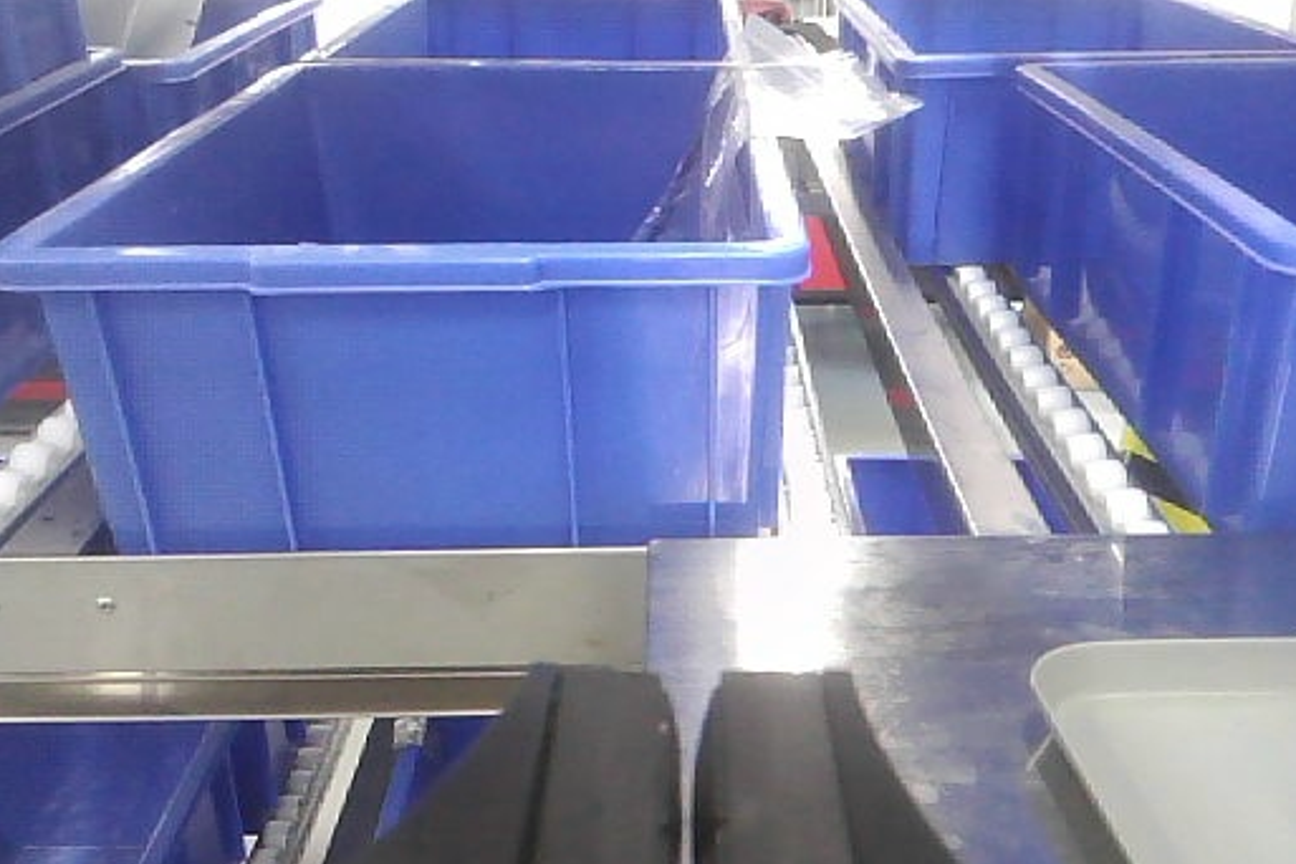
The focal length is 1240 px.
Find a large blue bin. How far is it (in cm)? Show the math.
Location: (408, 294)
Edge pixels: (47, 312), (787, 298)
Apparent size = √((787 − 47)² + (312 − 298)²) = 740 px
Physical size ≈ 31.7 cm
Depth = focal length × physical size / apparent size = 1240 × 31.7 / 740 = 53.1 cm
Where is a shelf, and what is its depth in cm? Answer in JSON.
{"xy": [256, 610], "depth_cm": 59.7}
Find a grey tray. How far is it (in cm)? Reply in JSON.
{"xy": [1188, 761], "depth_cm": 38.7}
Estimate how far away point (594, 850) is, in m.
0.092
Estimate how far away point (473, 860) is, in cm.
9.0
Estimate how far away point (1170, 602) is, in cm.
49.9
